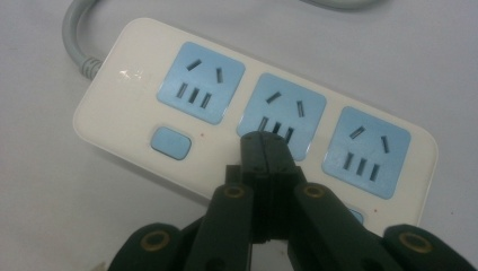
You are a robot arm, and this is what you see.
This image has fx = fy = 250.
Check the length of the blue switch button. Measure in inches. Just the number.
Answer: 0.7
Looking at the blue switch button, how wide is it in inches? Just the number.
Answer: 0.4
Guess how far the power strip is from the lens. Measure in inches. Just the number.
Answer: 4.6
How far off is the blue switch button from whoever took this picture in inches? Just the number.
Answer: 4.4
